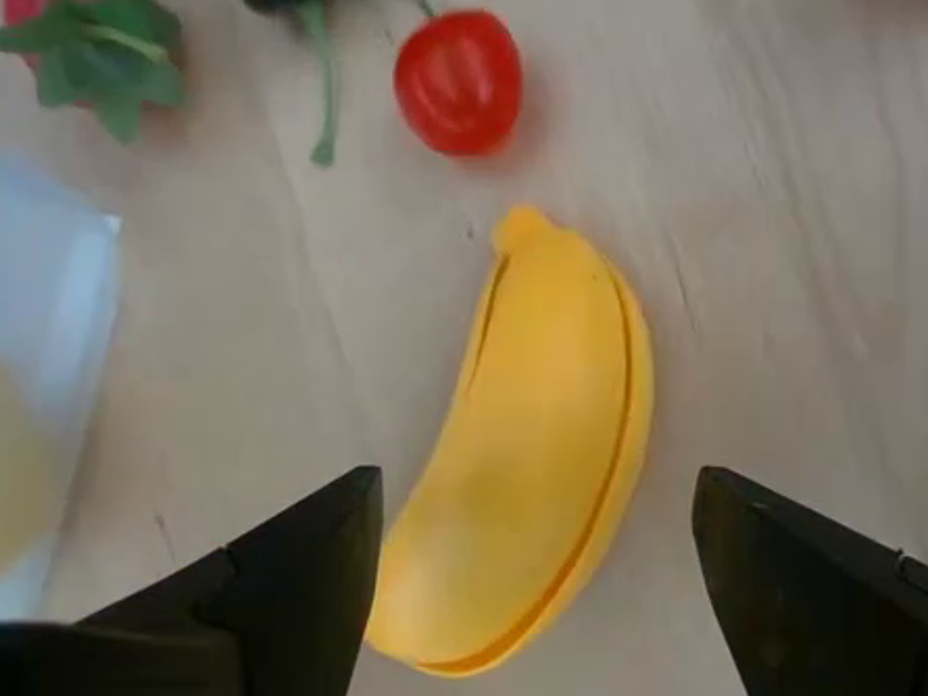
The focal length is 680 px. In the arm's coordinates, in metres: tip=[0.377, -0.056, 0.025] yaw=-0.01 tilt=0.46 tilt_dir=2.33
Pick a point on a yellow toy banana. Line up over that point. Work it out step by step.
Yellow toy banana: pixel (526, 501)
Where the gripper would land: (544, 500)
Error right in the image ≈ -0.003 m
Error up in the image ≈ 0.001 m
Image right, in the arm's axes = (cos(yaw), sin(yaw)) = (cos(-0.01), sin(-0.01)) = (1.000, -0.010)
Image up, in the arm's axes = (-sin(yaw), cos(yaw)) = (0.010, 1.000)
Move = error right × image right + error up × image up = -0.003 × (1.000, -0.010) + 0.001 × (0.010, 1.000) = (-0.003, 0.001) m
Target = tip + move = (0.377, -0.056) + (-0.003, 0.001) = (0.374, -0.055) m
Distance to move = √((-0.003)² + 0.001²) = 0.003 m
Already lined up (within 0.02 m)? 0.003 < 0.02, so yes
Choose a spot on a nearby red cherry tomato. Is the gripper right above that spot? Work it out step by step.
Nearby red cherry tomato: pixel (457, 78)
Where the gripper would land: (544, 500)
Error right in the image ≈ -0.018 m
Error up in the image ≈ 0.073 m
Image right, in the arm's axes = (cos(yaw), sin(yaw)) = (cos(-0.01), sin(-0.01)) = (1.000, -0.010)
Image up, in the arm's axes = (-sin(yaw), cos(yaw)) = (0.010, 1.000)
Move = error right × image right + error up × image up = -0.018 × (1.000, -0.010) + 0.073 × (0.010, 1.000) = (-0.017, 0.073) m
Target = tip + move = (0.377, -0.056) + (-0.017, 0.073) = (0.360, 0.017) m
Distance to move = √((-0.017)² + 0.073²) = 0.075 m
Lined up (within 0.02 m)? 0.075 ≥ 0.02, so no
